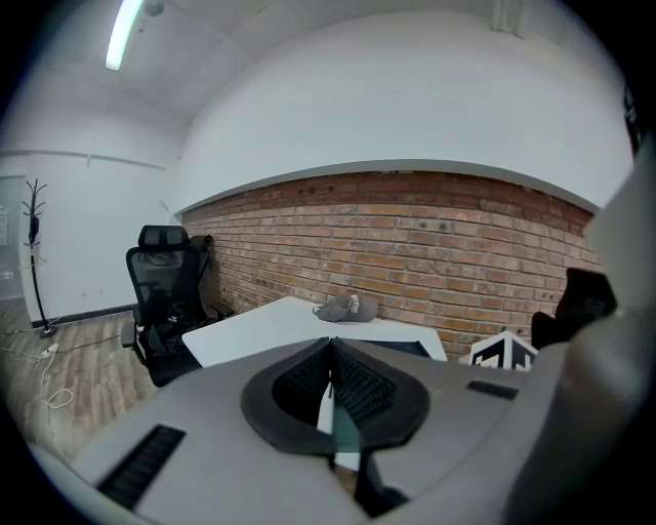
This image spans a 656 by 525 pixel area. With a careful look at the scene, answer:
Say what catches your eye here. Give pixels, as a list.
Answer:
- box (407, 350)

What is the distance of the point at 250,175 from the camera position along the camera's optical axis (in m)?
0.839

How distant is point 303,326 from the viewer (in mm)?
595

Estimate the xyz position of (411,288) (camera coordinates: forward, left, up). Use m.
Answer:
(0.635, -0.372, -0.116)

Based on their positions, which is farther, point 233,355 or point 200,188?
point 200,188

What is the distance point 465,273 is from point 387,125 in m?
0.697

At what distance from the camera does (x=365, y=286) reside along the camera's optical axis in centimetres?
72.6

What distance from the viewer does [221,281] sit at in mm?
1300

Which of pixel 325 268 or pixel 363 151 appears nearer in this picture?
pixel 363 151

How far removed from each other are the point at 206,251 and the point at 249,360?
1625 mm

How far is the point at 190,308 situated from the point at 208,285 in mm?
673

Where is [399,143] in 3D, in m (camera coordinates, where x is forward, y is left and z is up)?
(0.481, -0.277, 0.464)

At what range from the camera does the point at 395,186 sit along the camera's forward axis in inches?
24.92

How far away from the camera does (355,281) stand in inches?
29.38

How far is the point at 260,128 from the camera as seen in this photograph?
0.788 meters

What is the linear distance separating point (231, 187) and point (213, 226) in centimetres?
62.6

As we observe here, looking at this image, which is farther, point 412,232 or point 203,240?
point 203,240

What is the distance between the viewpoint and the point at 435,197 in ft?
1.848
